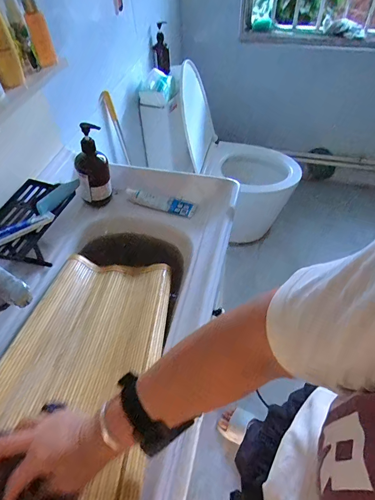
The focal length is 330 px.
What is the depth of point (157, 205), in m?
0.782
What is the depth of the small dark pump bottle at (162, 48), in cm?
142.1
